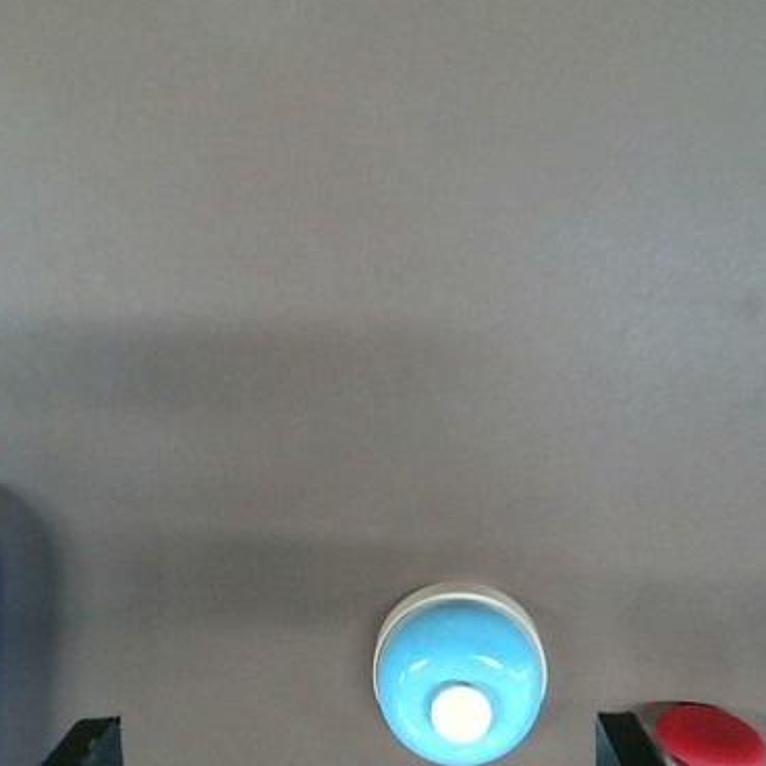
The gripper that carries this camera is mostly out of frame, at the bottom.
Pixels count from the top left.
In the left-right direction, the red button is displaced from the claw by 12 centimetres to the right.
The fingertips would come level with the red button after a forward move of 11 centimetres.
